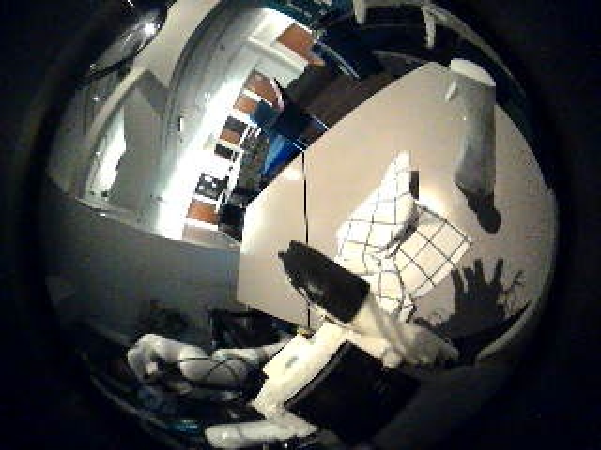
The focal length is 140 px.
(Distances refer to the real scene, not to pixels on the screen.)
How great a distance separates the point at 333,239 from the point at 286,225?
0.300 m

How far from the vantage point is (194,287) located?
1582 mm

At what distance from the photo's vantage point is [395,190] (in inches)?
11.03

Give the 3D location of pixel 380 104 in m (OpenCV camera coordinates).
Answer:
(0.319, -0.467, 0.406)

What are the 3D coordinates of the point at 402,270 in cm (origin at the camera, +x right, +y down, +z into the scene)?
(22.4, 10.7, 25.8)

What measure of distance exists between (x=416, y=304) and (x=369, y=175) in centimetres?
37.0

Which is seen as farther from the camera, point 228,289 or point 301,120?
point 228,289

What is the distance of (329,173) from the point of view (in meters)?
0.553

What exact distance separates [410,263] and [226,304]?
2360mm

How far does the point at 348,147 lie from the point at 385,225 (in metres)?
0.370

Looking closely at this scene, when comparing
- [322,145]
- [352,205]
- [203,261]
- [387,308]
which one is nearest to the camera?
[387,308]

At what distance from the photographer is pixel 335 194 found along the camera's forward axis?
19.60 inches

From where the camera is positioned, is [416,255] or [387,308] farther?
[416,255]

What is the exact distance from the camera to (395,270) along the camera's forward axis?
0.233 metres

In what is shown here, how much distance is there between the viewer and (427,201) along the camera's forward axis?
253mm

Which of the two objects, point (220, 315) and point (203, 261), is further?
point (203, 261)

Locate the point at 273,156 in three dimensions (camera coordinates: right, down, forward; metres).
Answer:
(-0.391, -0.973, 1.990)

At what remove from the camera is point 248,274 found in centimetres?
90.8

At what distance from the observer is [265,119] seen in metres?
2.670

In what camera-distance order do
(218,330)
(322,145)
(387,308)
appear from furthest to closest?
(218,330) > (322,145) > (387,308)

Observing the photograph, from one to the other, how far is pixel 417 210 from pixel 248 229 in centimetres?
114.5

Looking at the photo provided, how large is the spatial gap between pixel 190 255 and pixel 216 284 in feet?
1.810

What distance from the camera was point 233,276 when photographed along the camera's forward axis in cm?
195.9
